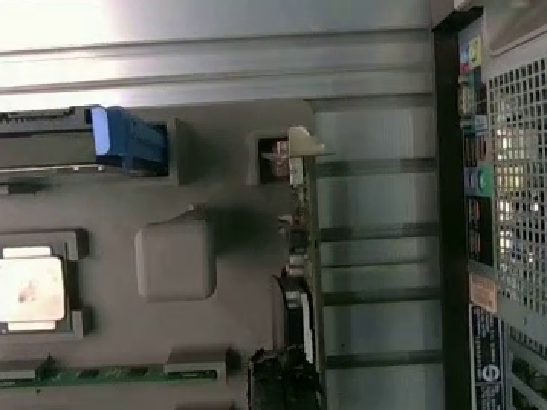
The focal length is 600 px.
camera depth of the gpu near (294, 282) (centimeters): 30.0
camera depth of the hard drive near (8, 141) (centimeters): 21.5
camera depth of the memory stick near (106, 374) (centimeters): 35.5
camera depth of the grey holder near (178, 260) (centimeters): 22.5
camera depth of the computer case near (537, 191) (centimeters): 26.4
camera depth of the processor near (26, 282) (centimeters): 35.2
